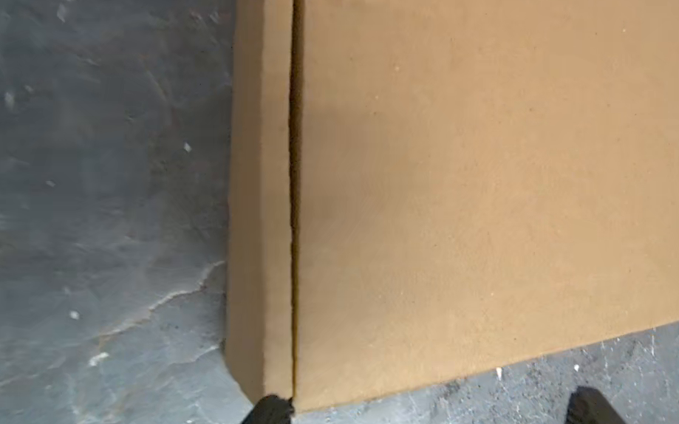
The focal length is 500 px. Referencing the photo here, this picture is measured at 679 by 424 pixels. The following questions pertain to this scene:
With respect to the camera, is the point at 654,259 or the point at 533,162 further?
the point at 654,259

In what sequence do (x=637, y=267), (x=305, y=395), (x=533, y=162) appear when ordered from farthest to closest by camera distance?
(x=637, y=267), (x=533, y=162), (x=305, y=395)

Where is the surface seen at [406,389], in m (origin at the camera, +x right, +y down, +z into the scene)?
(0.023, 0.051, 0.163)

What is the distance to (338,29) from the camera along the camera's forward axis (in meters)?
0.15

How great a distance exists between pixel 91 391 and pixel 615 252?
19.5 cm

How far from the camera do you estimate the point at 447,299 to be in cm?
16.7

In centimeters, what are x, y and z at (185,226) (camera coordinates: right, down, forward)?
(-4.9, 0.3, 18.1)

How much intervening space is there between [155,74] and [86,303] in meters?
0.07

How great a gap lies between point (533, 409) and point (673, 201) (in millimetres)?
118

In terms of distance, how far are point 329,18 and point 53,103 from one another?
86 mm

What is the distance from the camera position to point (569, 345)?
191 millimetres

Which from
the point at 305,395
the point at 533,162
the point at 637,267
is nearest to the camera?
the point at 305,395

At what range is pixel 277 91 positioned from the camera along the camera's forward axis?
0.479 ft

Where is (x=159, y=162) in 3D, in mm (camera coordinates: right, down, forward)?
(-57, -17, 177)

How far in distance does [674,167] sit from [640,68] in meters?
0.05

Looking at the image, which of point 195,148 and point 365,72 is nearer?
point 365,72

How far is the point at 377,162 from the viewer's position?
0.512 ft

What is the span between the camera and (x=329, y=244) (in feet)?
0.50

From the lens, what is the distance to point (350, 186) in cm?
15.3

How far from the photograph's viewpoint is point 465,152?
169mm

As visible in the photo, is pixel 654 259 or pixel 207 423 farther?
pixel 654 259

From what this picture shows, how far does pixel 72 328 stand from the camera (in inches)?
6.72

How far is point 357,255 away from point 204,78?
81 mm
